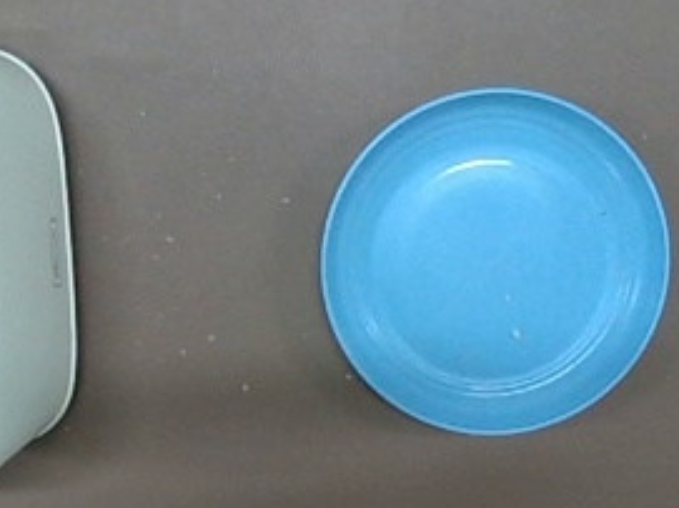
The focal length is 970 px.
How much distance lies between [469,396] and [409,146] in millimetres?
151

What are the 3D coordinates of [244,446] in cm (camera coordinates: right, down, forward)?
(-5.8, 11.8, 58.7)

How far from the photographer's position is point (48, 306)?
0.516 metres

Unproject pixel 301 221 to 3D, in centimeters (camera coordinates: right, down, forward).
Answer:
(-2.2, -1.9, 57.4)

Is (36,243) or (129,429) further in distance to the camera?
(129,429)

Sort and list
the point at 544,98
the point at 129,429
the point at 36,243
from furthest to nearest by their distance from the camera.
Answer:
the point at 129,429 → the point at 544,98 → the point at 36,243

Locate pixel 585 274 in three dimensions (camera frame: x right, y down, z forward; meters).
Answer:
(0.143, 0.012, 0.567)

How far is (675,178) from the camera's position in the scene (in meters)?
0.571

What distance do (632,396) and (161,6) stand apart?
14.20 inches

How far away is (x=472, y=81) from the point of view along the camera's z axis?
56.6 cm

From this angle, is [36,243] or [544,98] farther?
[544,98]

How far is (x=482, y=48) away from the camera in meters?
0.564

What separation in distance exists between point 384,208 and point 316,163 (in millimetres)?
48

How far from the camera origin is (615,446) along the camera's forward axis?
1.923 feet

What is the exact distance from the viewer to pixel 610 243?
0.563m

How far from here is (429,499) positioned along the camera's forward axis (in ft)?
1.934

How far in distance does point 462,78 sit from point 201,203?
0.550ft

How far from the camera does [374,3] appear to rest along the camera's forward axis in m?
0.561

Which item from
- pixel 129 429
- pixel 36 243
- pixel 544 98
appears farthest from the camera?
pixel 129 429

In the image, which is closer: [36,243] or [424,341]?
[36,243]

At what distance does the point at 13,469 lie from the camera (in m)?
0.589

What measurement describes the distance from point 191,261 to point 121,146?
7.8 centimetres

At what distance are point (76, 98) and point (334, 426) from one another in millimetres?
246
